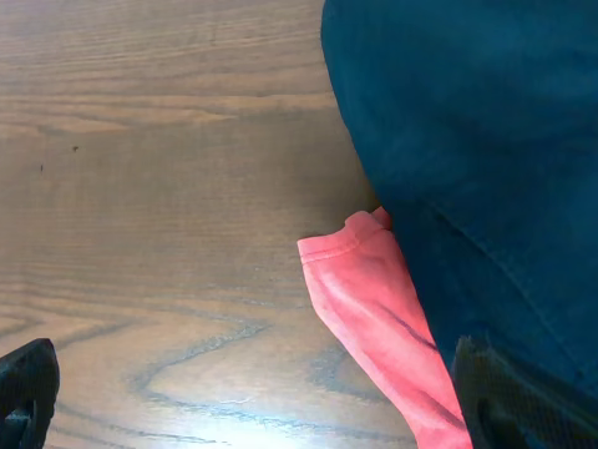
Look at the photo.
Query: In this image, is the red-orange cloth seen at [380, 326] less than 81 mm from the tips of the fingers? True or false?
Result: false
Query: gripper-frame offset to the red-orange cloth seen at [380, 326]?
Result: 86 mm right, 105 mm down and 147 mm forward
